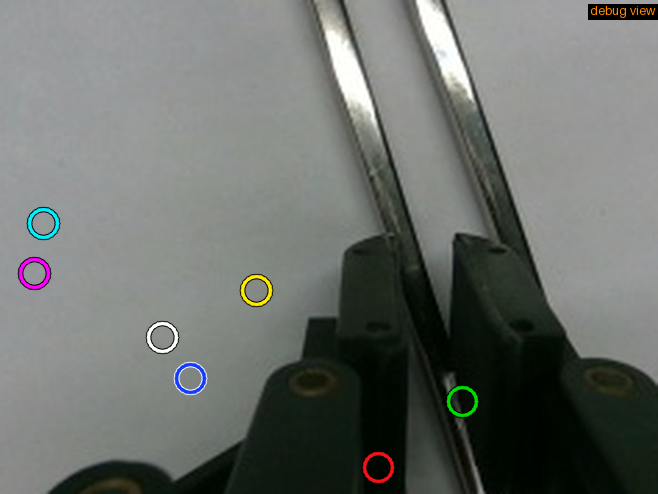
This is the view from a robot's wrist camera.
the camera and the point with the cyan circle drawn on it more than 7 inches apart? No.
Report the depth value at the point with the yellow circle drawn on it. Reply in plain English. I'd say 4.4 inches.
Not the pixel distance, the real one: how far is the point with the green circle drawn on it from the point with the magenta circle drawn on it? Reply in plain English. Somewhere around 3.2 inches.
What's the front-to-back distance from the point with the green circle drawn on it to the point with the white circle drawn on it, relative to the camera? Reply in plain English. I'd say 1.1 inches.
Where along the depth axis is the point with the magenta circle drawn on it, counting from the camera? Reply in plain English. The depth is 4.5 inches.
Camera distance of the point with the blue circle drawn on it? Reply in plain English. Maybe 4.4 inches.
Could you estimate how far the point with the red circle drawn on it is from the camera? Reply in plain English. The camera is 2.8 inches from the point with the red circle drawn on it.
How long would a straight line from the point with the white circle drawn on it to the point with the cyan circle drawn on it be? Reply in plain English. Around 1.2 inches.
